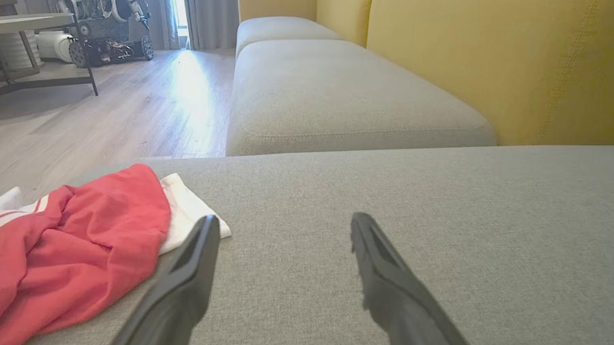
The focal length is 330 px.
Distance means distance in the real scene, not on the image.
The segment joining the spot at pixel x=34, y=186 and the spot at pixel x=383, y=50 has a length of 1.433 metres.
How much farther the spot at pixel x=339, y=24 is than the spot at pixel x=179, y=326 from the camera: 1.989 metres.
Checking the spot at pixel x=34, y=186 against the spot at pixel x=11, y=243, the farther from the camera turns out to be the spot at pixel x=34, y=186.
The spot at pixel x=361, y=86 lies at roughly 0.843 metres from the camera.
The distance from the camera to the spot at pixel x=479, y=10 is 0.851 metres.
In camera coordinates, the spot at pixel x=383, y=50 has a depth of 1.443 metres.
Taking depth into account, the spot at pixel x=179, y=326 and the spot at pixel x=339, y=24 are 2.201 metres apart.
The distance separating the spot at pixel x=479, y=10 and the spot at pixel x=11, y=243 is roughly 0.999 metres.
